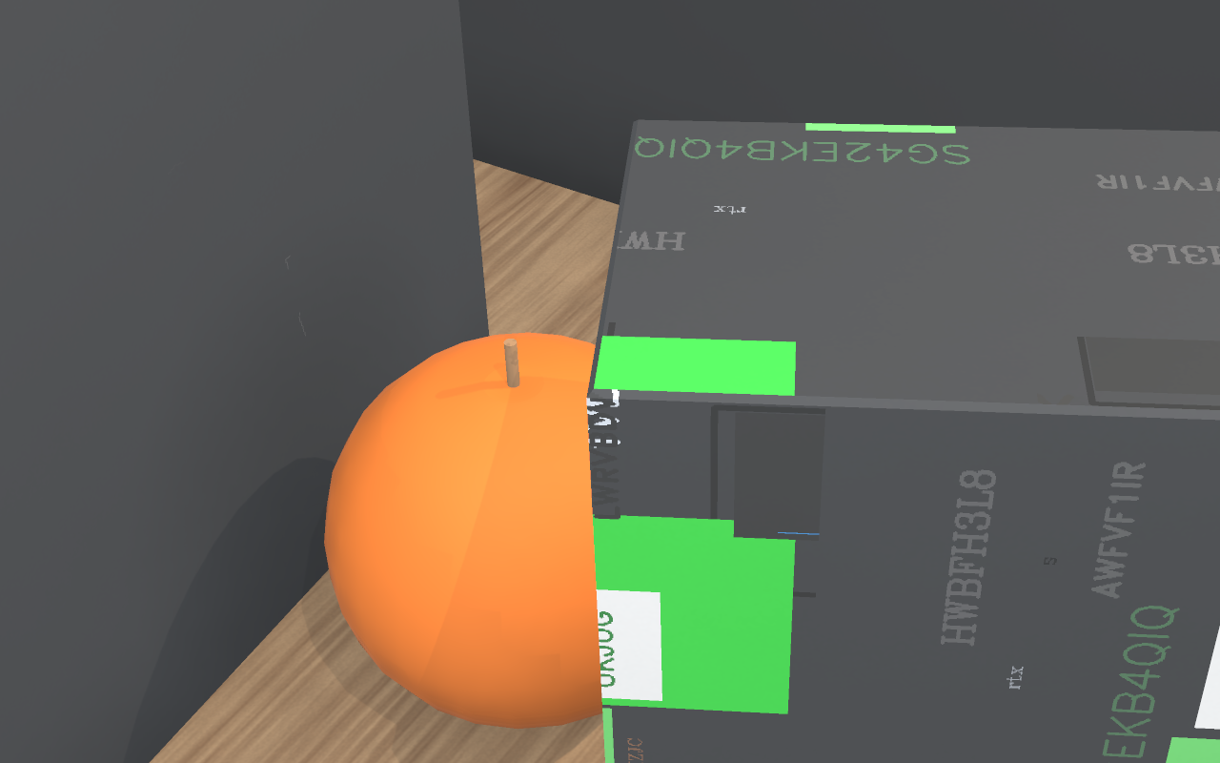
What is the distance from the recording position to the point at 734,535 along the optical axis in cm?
22.4

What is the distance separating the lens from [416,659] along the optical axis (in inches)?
13.79

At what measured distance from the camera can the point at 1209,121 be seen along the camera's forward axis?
0.442 metres

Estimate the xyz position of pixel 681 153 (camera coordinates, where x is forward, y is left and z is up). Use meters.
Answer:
(0.255, -0.010, 0.032)

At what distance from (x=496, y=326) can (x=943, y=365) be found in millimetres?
295

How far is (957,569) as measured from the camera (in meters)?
0.224

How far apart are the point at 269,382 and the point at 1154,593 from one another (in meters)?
0.213

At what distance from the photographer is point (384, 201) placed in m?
0.403

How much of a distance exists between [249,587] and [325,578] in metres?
0.029

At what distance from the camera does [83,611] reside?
347 millimetres

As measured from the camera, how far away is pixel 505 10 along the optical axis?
1.799 feet

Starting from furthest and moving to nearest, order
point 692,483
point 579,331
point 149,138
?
point 579,331
point 149,138
point 692,483

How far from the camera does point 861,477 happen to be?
21.6 centimetres

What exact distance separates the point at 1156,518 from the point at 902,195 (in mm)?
57

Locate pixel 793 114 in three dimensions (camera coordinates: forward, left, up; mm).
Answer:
(510, -52, 75)

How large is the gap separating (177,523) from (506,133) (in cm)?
24.2

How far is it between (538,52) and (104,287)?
0.249 metres

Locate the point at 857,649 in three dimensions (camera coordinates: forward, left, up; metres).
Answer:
(0.234, -0.032, -0.035)

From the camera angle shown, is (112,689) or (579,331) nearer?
(112,689)

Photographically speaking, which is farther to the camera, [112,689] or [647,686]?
[112,689]

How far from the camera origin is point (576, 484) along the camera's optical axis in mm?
340

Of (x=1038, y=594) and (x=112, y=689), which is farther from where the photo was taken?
(x=112, y=689)

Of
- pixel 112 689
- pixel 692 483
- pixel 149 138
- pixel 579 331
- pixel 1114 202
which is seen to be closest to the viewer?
pixel 692 483
